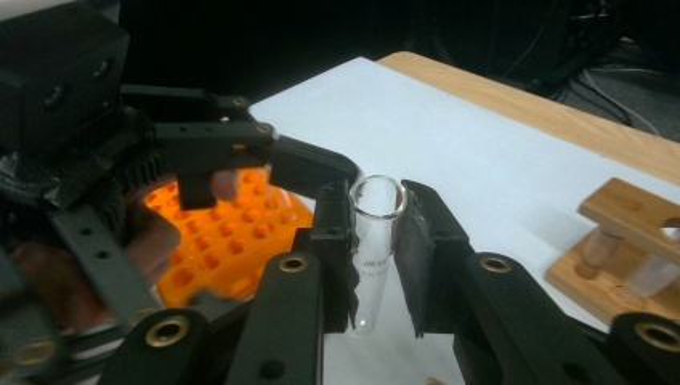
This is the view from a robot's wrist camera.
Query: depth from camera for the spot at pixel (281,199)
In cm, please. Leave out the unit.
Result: 29.8
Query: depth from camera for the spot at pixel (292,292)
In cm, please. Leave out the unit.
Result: 6.1
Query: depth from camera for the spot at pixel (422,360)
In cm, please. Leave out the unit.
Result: 23.4
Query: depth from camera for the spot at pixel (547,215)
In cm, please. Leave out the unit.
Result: 30.5
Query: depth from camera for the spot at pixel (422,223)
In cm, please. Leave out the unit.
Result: 7.9
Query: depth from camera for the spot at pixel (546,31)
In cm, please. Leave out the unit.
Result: 135.4
